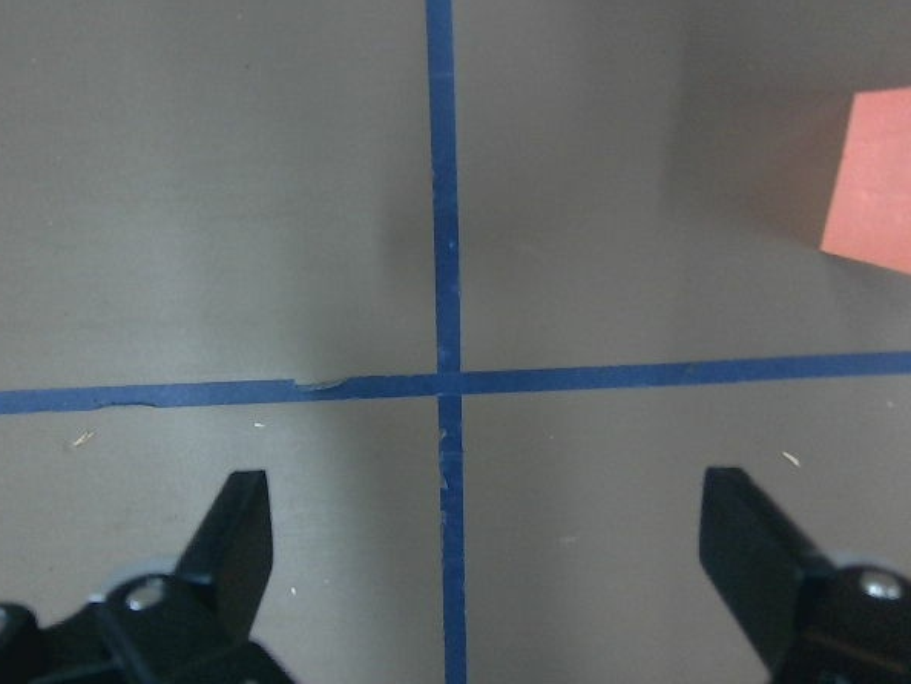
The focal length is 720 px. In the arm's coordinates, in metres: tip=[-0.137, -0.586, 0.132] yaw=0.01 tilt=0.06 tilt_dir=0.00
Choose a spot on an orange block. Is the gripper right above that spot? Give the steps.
Orange block: pixel (868, 224)
Spot straight below the gripper: (449, 338)
Gap right in the picture ~ 0.155 m
Gap up in the picture ~ 0.044 m
Picture right, in the arm's axes = (cos(yaw), sin(yaw)) = (cos(0.01), sin(0.01)) = (1.000, 0.010)
Picture up, in the arm's axes = (-sin(yaw), cos(yaw)) = (-0.010, 1.000)
Move = gap right * picture right + gap up * picture up = 0.155 * (1.000, 0.010) + 0.044 * (-0.010, 1.000) = (0.155, 0.046) m
Goal = tip + move = (-0.137, -0.586) + (0.155, 0.046) = (0.018, -0.540) m
Distance to move = sqrt(0.155**2 + 0.046**2) = 0.162 m
Lined up (within 0.02 m)? 0.162 >= 0.02, so no
